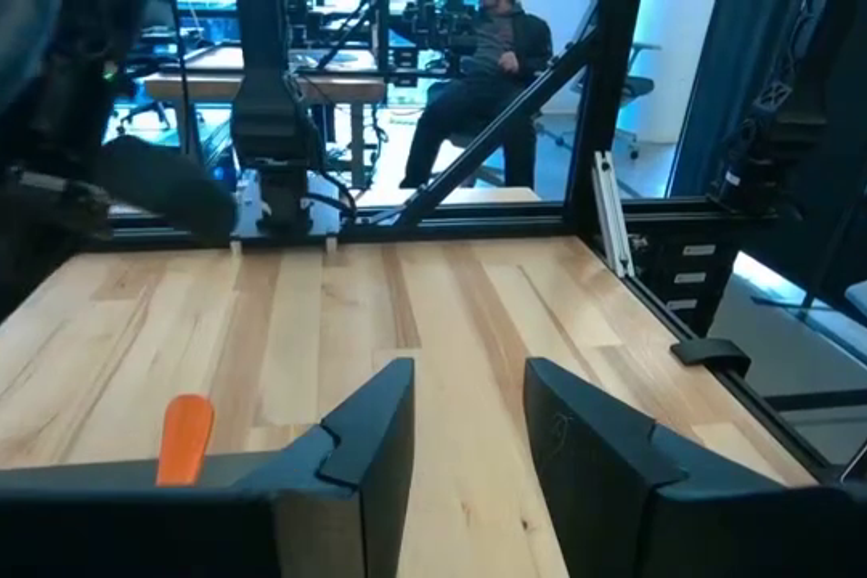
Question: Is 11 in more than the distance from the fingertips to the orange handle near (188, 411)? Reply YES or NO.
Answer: YES

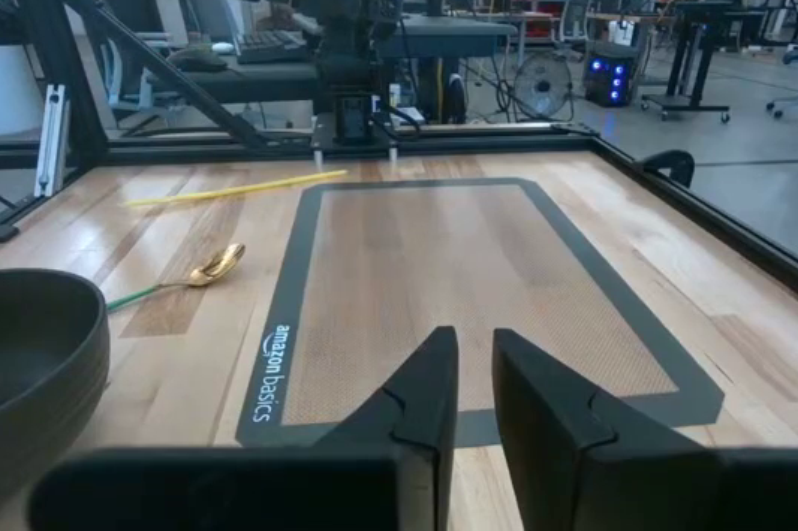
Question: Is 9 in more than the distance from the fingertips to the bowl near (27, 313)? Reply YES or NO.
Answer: NO

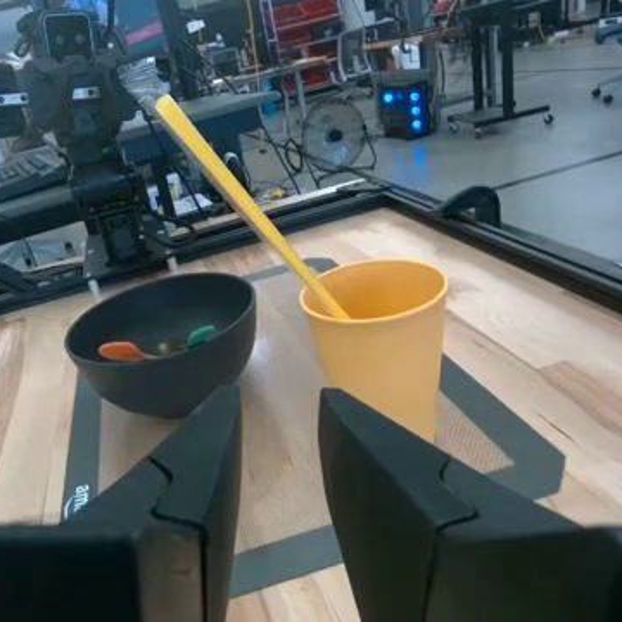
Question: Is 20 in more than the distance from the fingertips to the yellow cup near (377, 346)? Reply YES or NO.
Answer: YES

